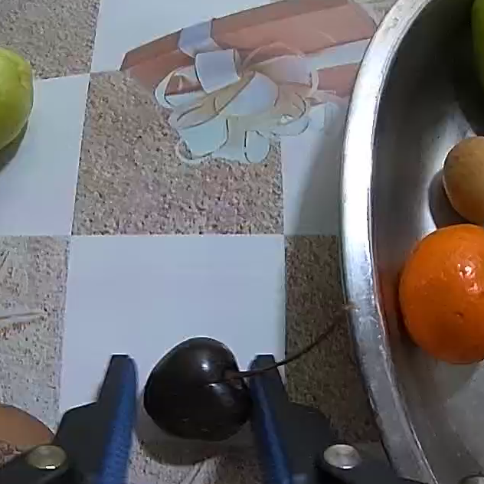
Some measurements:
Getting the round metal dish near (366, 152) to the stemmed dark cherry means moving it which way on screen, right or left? left
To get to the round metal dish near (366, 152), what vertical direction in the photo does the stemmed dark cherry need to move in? up
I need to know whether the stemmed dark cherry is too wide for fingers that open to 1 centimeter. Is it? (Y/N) Y
